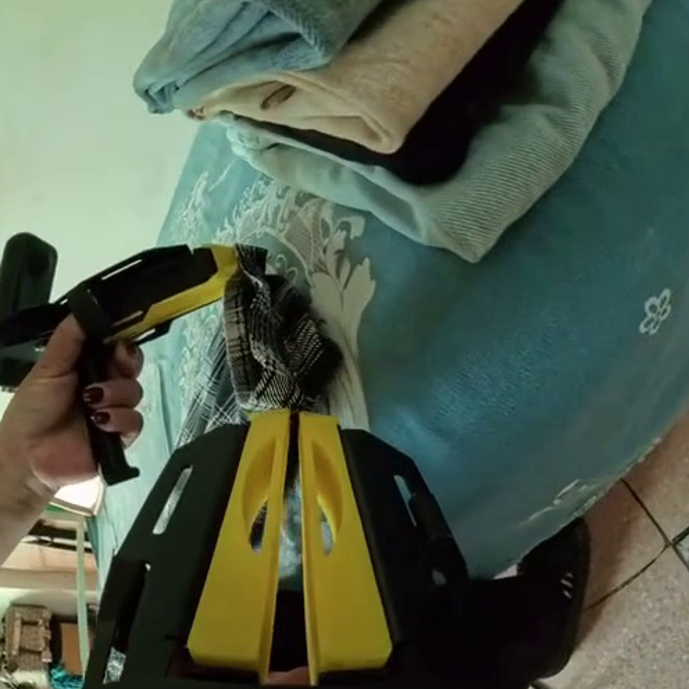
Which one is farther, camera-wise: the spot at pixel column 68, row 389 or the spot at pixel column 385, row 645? spot at pixel column 68, row 389
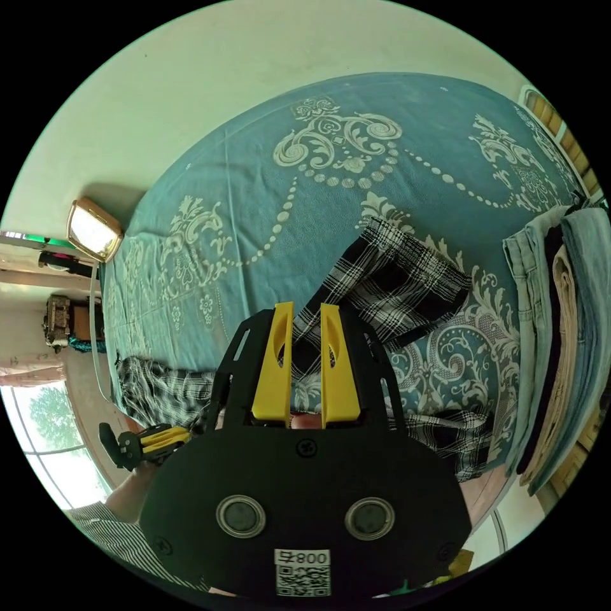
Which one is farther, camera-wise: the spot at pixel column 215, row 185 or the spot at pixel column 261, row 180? spot at pixel column 215, row 185
